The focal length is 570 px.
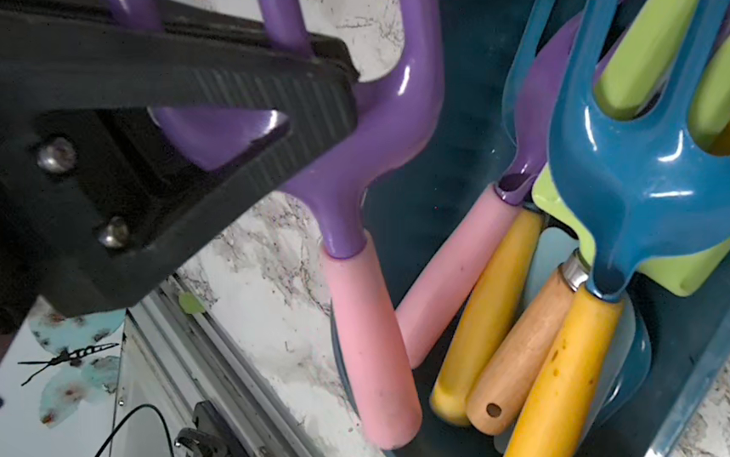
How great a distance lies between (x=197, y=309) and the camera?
58.5 cm

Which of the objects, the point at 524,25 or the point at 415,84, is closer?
the point at 415,84

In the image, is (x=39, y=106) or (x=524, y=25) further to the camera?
(x=524, y=25)

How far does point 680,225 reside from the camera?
14.4cm

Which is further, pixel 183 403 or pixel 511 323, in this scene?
pixel 183 403

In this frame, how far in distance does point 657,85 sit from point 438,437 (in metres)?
0.18

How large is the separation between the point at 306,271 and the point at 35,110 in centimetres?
31.9

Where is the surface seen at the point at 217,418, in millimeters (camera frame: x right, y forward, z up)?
(-119, 527, -151)

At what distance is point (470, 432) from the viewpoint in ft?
0.85

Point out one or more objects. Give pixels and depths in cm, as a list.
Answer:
- yellow handle (558,419): 19.4 cm
- rake (375,125): 12.7 cm

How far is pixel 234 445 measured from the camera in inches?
19.83

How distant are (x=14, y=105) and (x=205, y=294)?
0.47 metres

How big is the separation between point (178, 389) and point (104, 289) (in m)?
0.50

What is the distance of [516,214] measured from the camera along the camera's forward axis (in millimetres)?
230

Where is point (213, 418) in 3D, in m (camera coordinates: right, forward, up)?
(-0.122, 0.527, -0.151)

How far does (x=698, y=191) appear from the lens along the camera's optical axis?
0.14 m

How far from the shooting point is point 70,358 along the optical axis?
70.1 centimetres

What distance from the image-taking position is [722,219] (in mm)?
138
